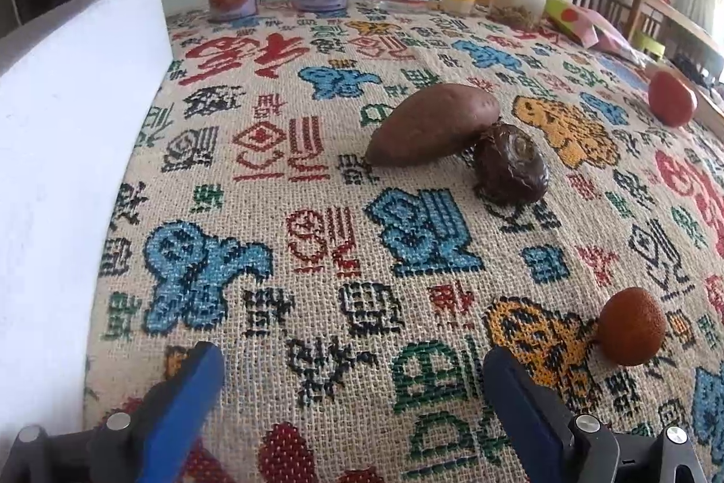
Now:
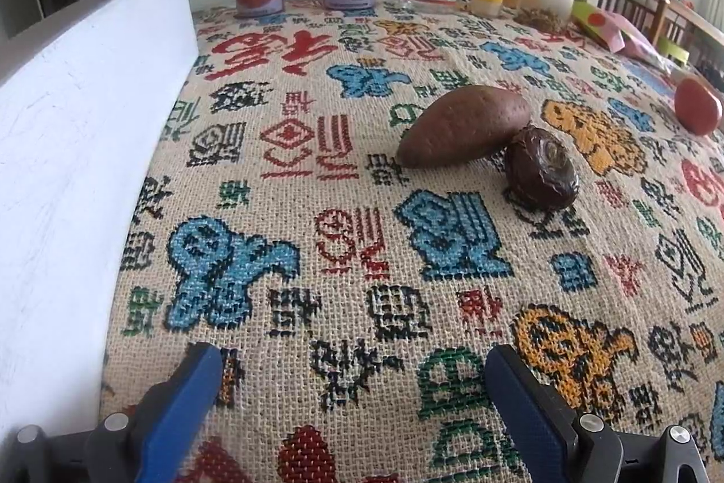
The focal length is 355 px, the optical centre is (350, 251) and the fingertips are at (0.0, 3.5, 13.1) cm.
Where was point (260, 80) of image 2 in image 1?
[233, 83]
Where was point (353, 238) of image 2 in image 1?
[324, 238]
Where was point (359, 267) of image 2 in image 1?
[331, 265]
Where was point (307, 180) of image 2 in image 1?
[278, 182]
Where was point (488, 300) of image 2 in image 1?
[460, 294]
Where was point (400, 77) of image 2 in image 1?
[370, 77]
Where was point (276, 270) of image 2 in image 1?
[250, 271]
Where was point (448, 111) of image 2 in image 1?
[417, 109]
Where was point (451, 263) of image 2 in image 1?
[421, 259]
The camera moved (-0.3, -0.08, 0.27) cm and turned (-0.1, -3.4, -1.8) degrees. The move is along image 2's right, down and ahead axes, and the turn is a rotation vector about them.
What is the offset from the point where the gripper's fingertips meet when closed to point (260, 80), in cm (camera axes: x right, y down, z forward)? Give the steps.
In image 1: (233, 83)
Lens distortion: too large to triangulate
Depth by eye: about 24.4 cm
Right of the camera: about -6.9 cm
Down from the camera: about -13.2 cm
Offset = (right, down, depth) - fingertips = (-6.9, -13.2, 24.4) - (0.0, 3.5, 13.1) = (-6.9, -16.7, 11.3) cm
Between the fingers? no
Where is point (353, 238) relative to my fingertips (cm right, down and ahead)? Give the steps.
In image 1: (324, 238)
Lens distortion: small
Corrected for the turn = (324, 238) rotated by (0.1, 3.4, 1.8) degrees = (346, 237)
Parallax in x = 346 - 353 = -7 px, too small to triangulate
Depth by eye: about 14.9 cm
Right of the camera = (x - centre x) * depth / focal length = (353 - 350) * 14.9 / 355 = 0.1 cm
Down from the camera = (y - centre y) * depth / focal length = (238 - 251) * 14.9 / 355 = -0.5 cm
Offset = (right, down, depth) - fingertips = (0.1, -0.5, 14.9) - (0.0, 3.5, 13.1) = (0.1, -4.0, 1.8) cm
Between the fingers? no
